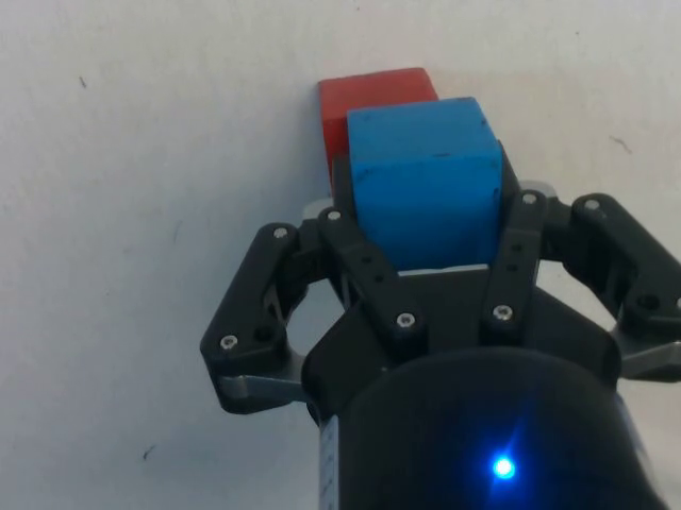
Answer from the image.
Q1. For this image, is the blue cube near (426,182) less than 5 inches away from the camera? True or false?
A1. False

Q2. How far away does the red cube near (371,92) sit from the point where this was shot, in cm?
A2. 27.2 centimetres

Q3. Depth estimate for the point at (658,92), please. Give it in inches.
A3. 12.1 inches

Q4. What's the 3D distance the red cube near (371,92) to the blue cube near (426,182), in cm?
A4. 9.4 centimetres

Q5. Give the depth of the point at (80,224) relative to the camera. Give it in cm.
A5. 33.2 centimetres

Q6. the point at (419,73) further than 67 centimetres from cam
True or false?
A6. False

